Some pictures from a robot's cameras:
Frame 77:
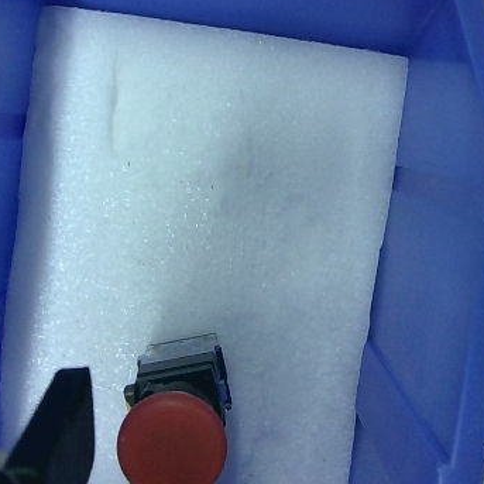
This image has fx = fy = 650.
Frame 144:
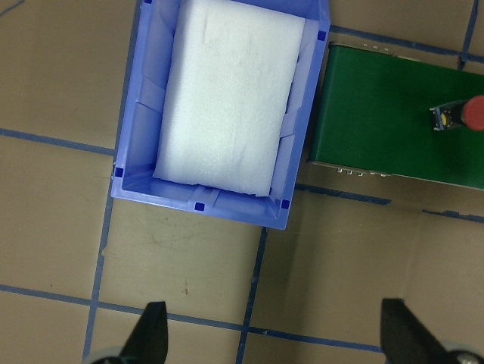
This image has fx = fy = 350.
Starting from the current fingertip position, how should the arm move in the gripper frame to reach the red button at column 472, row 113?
Go 24.5cm right, 10.9cm up and 25.2cm forward.
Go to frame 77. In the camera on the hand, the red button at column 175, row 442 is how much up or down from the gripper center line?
Shift 5.2cm down to line up.
